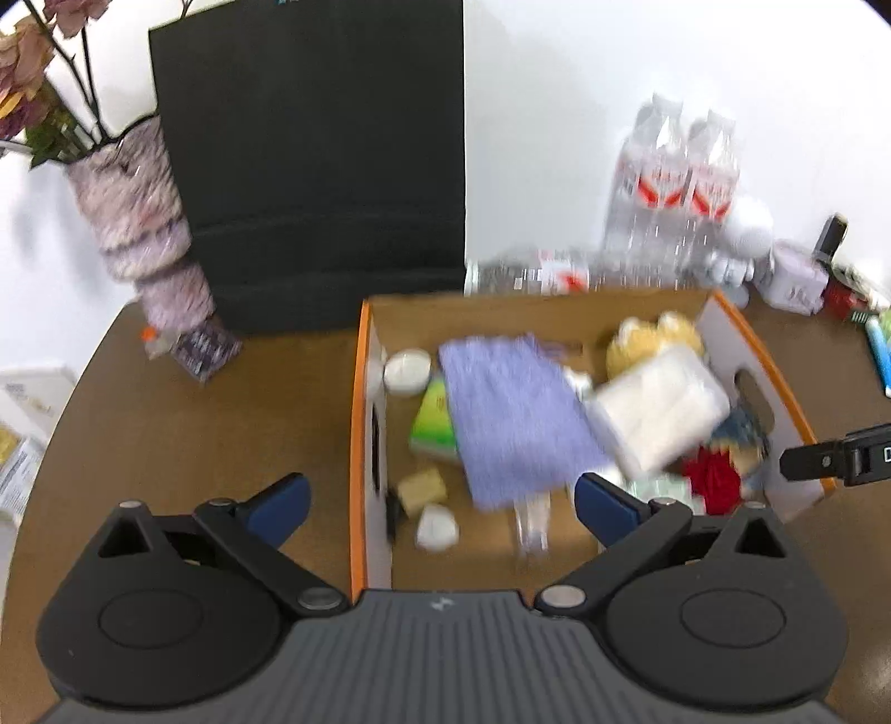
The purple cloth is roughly 9.0 cm across.
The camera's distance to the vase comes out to 25.9 cm.
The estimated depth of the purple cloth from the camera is 27.6 cm.
